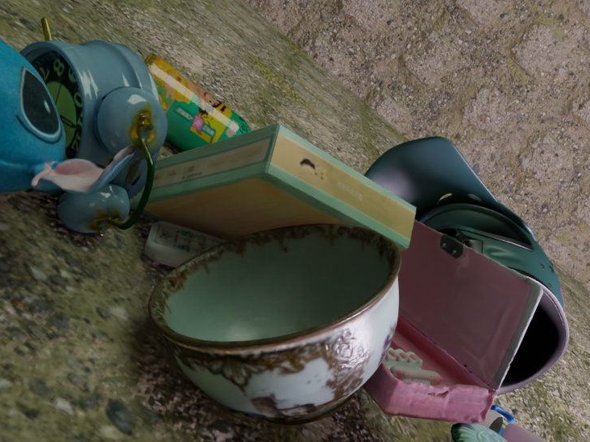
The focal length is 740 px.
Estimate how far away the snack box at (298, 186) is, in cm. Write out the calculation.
Edges: (150, 195), (415, 213)
Real size ≈ 21.1 cm
Size in the image = √((415 - 150)² + (213 - 195)²) = 266 px
Distance = focal length × real size / size in the image = 740 × 21.1 / 266 = 58.7 cm
